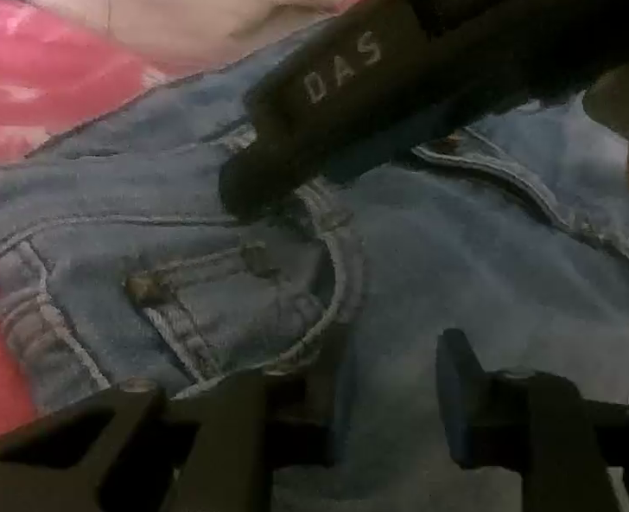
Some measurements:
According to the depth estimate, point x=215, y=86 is 24 cm from the camera.
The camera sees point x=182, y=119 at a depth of 22 cm.
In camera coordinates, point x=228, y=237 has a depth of 18 cm.
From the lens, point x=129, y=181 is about 19 cm away.
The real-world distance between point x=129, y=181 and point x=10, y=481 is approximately 13 cm.
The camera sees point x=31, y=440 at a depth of 8 cm.
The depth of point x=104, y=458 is 8 cm.
